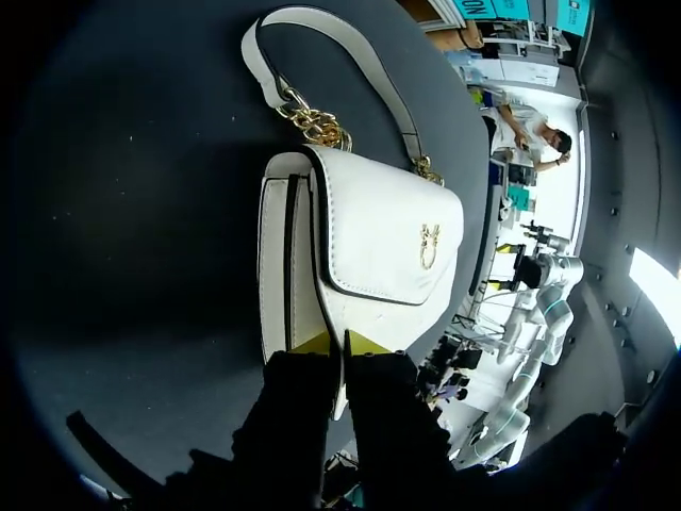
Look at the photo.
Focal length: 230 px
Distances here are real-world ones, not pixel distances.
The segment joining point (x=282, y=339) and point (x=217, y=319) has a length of 4 cm.
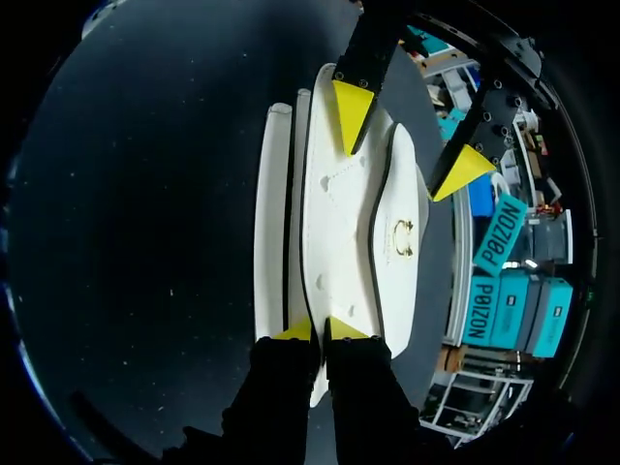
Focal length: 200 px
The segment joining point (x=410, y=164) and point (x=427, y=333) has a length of 33 cm.
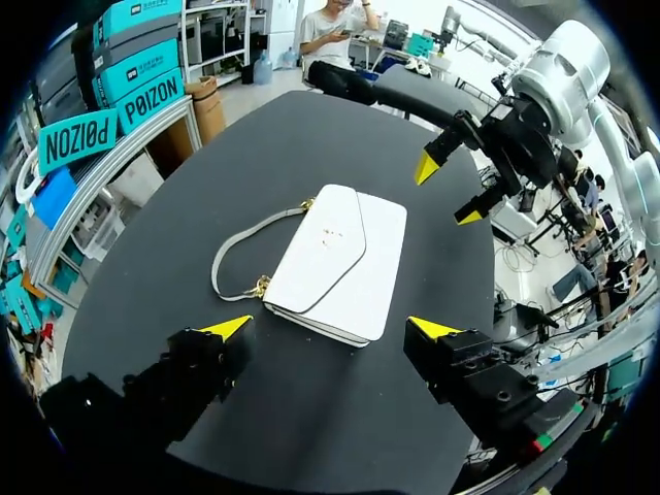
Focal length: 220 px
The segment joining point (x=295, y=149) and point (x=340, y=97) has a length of 123 cm.
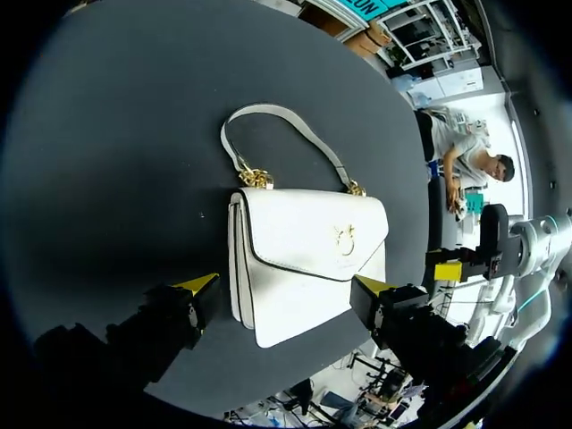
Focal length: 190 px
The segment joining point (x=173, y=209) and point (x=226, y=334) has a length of 14 cm.
